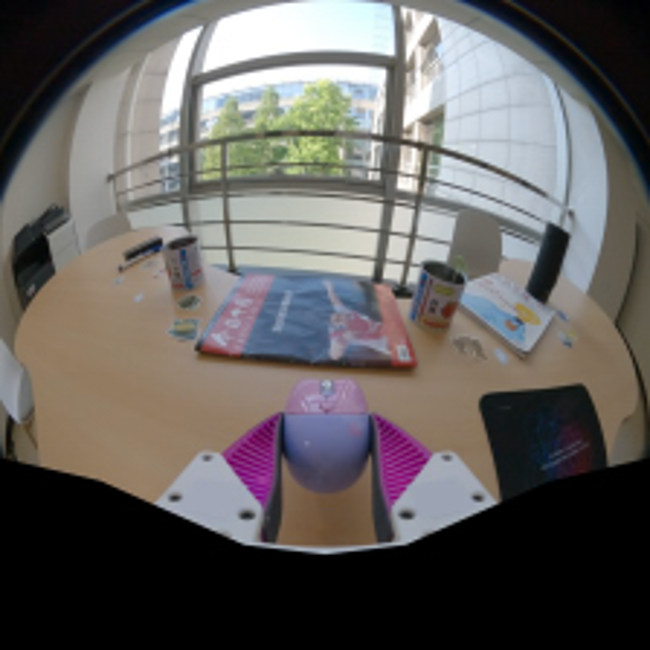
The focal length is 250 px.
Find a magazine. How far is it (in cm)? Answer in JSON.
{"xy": [303, 320], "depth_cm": 35.6}
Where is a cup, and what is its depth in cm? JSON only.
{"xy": [439, 291], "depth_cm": 31.9}
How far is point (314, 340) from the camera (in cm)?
32.3
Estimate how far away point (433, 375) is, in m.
0.290
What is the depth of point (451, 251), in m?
1.122
